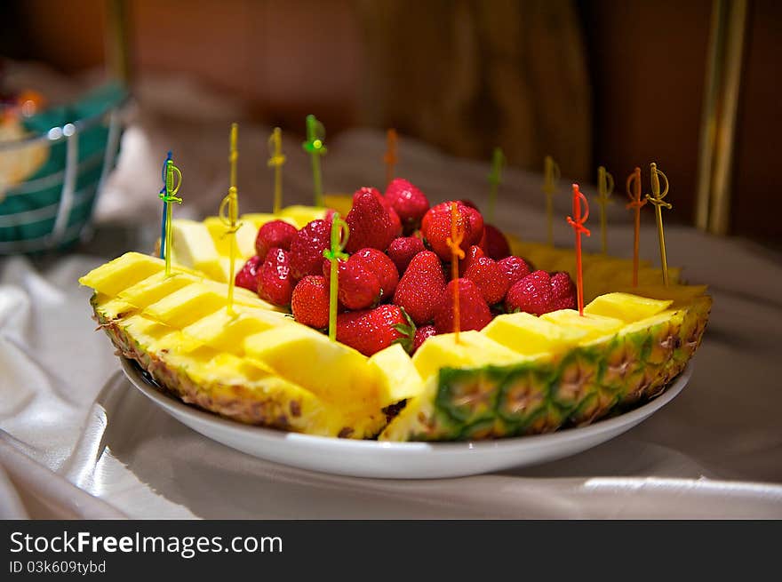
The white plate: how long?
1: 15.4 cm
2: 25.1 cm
2: 25.1 cm
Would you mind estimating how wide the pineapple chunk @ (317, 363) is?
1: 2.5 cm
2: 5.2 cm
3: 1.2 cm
1: 2.5 cm
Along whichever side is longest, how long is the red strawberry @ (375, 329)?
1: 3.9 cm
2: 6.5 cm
1: 3.9 cm
